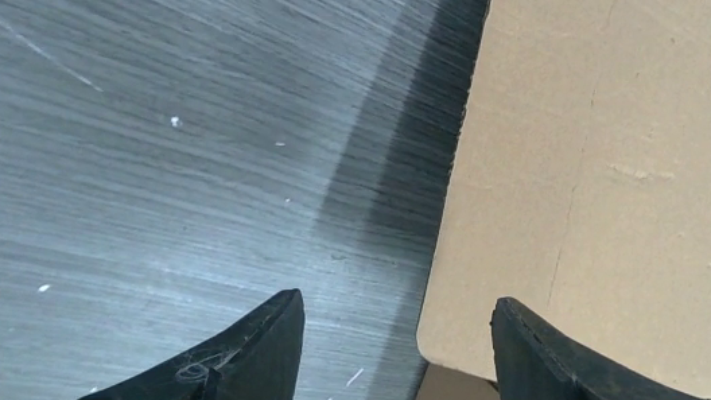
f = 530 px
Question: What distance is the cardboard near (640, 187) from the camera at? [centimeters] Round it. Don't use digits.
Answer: Twenty-two centimetres

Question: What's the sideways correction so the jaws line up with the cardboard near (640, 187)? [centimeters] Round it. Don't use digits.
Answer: Right: ten centimetres

